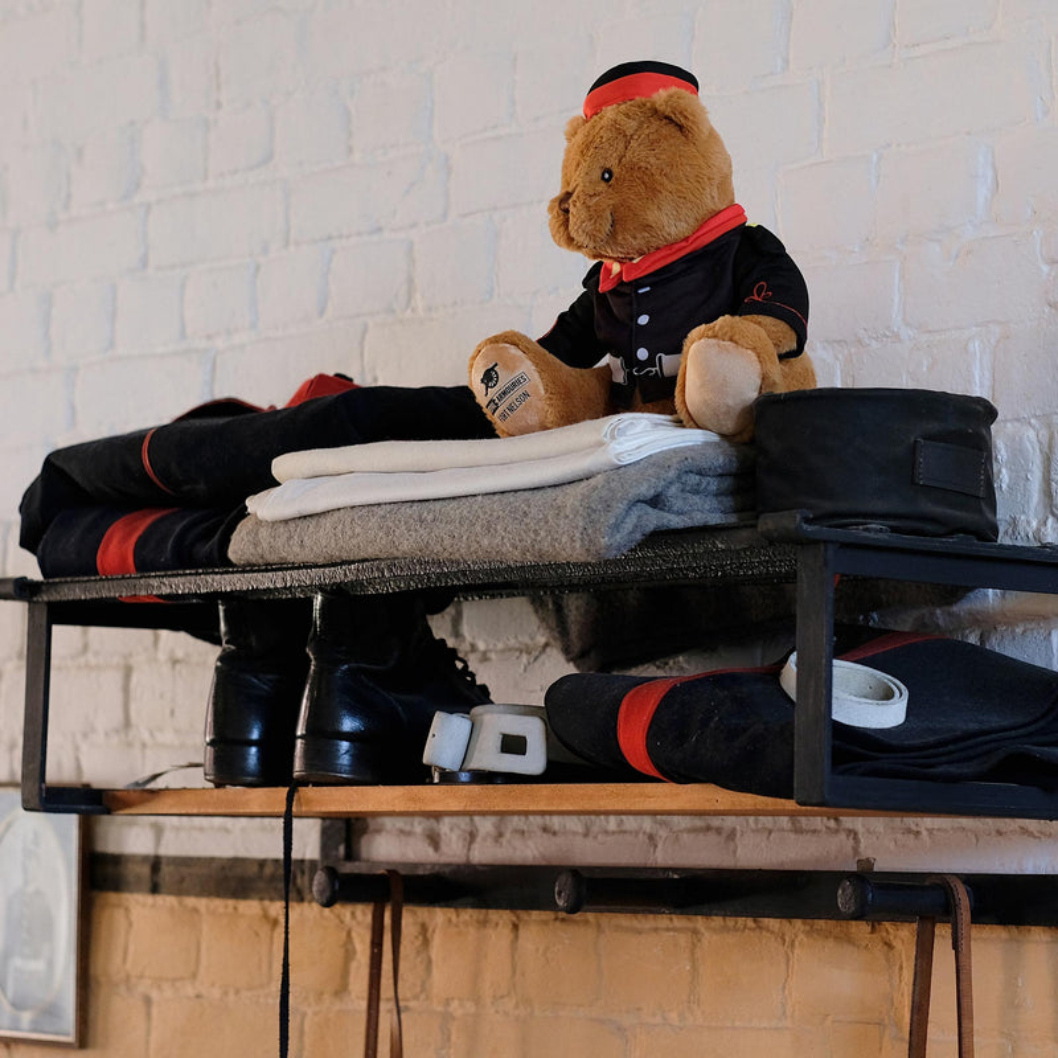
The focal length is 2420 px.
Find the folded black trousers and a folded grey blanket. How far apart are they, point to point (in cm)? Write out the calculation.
Folded black trousers: pixel (209, 474), depth ≈ 205.6 cm
Folded grey blanket: pixel (521, 517), depth ≈ 179.8 cm
Offset across the image ≈ 26.9 cm
Depth offset = 205.6 - 179.8 = 25.8 cm
Distance = √(offset across the image² + depth offset²) = √(26.9² + 25.8²) = 37.3 cm
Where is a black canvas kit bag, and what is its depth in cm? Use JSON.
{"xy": [878, 459], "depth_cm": 174.9}
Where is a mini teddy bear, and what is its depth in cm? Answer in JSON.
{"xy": [652, 277], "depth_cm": 193.0}
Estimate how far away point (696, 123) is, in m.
1.90
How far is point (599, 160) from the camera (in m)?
1.91
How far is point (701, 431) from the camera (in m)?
1.82
